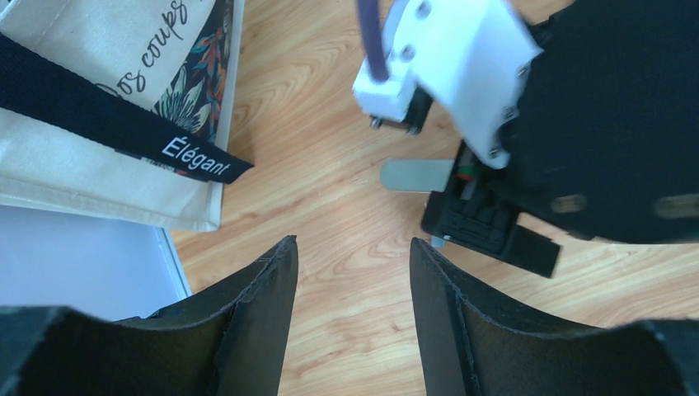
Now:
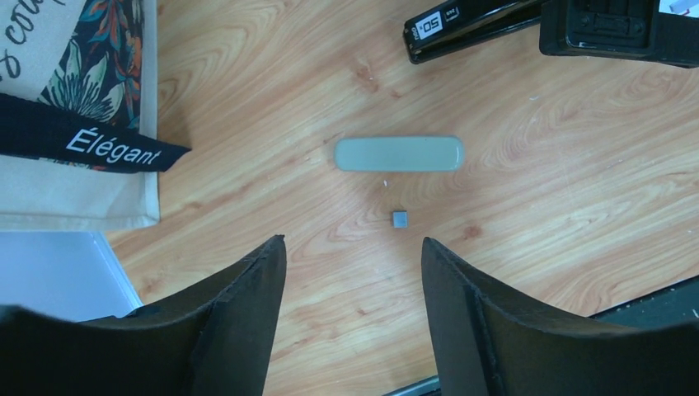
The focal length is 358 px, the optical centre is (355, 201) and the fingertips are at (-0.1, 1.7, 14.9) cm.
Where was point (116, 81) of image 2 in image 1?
[206, 101]
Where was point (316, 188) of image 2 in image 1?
[362, 206]
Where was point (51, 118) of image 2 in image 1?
[157, 125]
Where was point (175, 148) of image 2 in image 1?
[241, 163]
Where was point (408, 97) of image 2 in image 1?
[450, 128]
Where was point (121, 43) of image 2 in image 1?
[214, 72]
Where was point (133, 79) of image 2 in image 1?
[216, 102]
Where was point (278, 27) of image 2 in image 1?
[338, 65]
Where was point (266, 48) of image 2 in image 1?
[327, 82]
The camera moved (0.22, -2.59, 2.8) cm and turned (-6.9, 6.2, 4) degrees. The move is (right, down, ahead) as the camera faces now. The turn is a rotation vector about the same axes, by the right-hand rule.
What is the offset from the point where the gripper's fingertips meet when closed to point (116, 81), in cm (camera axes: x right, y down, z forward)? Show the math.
Match in image 1: (206, 101)
Lens distortion: small
With the camera's turn undone = (206, 101) rotated by (6.9, -6.2, -4) degrees = (142, 59)
Parallax in x = 142 - 116 = 26 px
Pixels from centre = 142 - 355 = -213 px
Depth = (focal length · move right - pixels from centre · move ahead) / parallax = (358 · 0.22 - (-213) · 2.8) / 26 = (78.76 - (-596.4)) / 26 = 675.16 / 26 = 26.0 cm
Right of the camera ≈ -17.7 cm
Down from the camera ≈ -8.9 cm
Offset = (right, down, depth) - fingertips = (-17.7, -8.9, 26.0) - (-0.1, 1.7, 14.9) = (-17.6, -10.6, 11.1) cm
If I closed now, would that point be between the fingertips? no
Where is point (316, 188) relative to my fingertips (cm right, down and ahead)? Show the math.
Match in image 1: (362, 206)
Lens distortion: small
With the camera's turn undone = (362, 206) rotated by (6.9, -6.2, -4) degrees = (322, 164)
Parallax in y = 164 - 188 = -24 px
Pixels from centre = 164 - 201 = -37 px
Depth = (focal length · move down - pixels from centre · move ahead) / parallax = (358 · (-2.59) - (-37) · 2.8) / (-24) = (-927.22 - (-103.6)) / (-24) = -823.62 / (-24) = 34.3 cm
Right of the camera = (x - centre x) · depth / focal length = (316 - 355) · 34.3 / 358 = -3.7 cm
Down from the camera = (y - centre y) · depth / focal length = (188 - 201) · 34.3 / 358 = -1.2 cm
Offset = (right, down, depth) - fingertips = (-3.7, -1.2, 34.3) - (-0.1, 1.7, 14.9) = (-3.6, -2.9, 19.4) cm
If I closed now, would that point be between the fingertips? no
